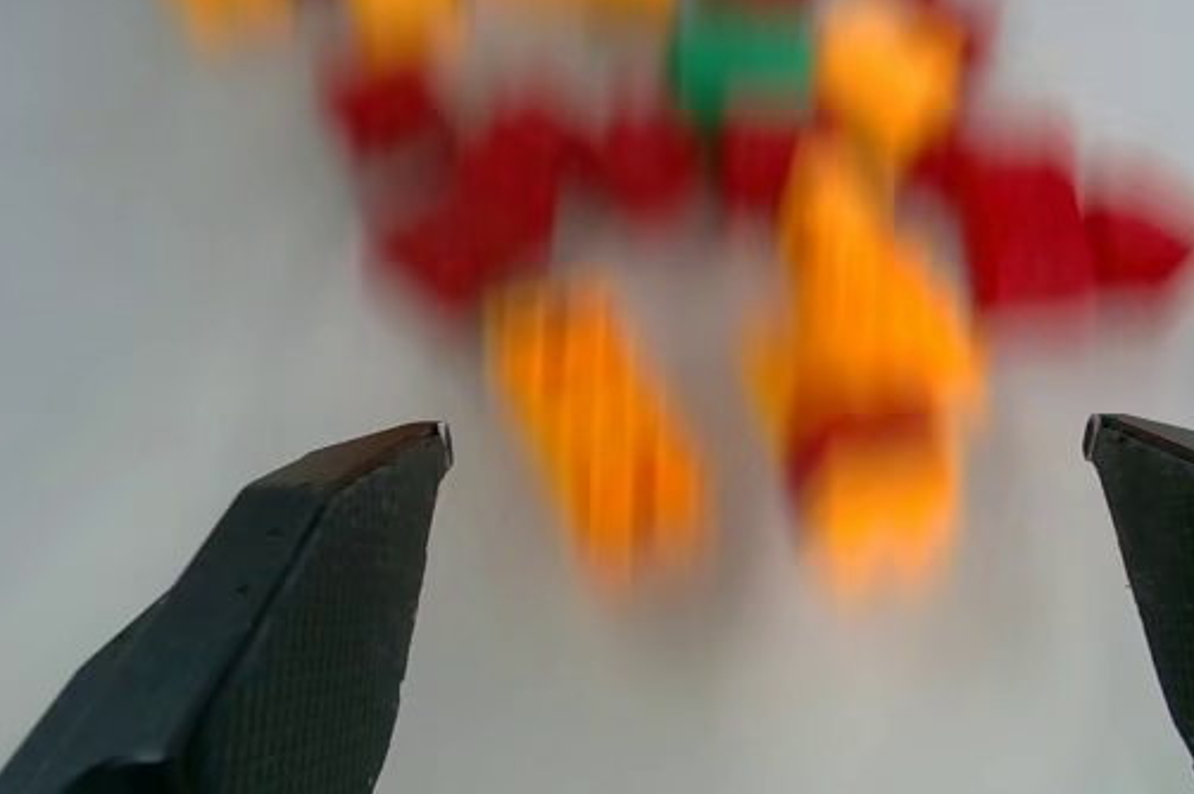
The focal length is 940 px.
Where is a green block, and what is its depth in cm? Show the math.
Location: (755, 67)
Edges: (669, 66), (812, 66)
Size in pixels = 812 − 669 = 143 px
True size ≈ 4.1 cm
Depth = focal length × true size / size in pixels = 940 × 4.1 / 143 = 27.0 cm
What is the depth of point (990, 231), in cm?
24.8
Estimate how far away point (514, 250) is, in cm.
22.6
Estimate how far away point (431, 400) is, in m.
0.22
